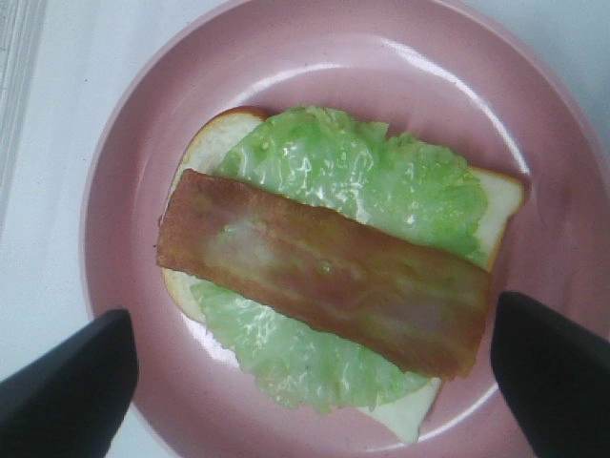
Looking at this photo, what's the depth of the spot at (443, 60)?
[A] 10.1 centimeters
[B] 18.0 centimeters
[C] 5.7 centimeters
[D] 3.2 centimeters
Answer: B
Looking at this photo, what's the depth of the spot at (92, 335)?
[A] 10.0 centimeters
[B] 2.6 centimeters
[C] 5.1 centimeters
Answer: A
Looking at this photo, what's the depth of the spot at (269, 399)?
[A] 14.1 centimeters
[B] 22.1 centimeters
Answer: B
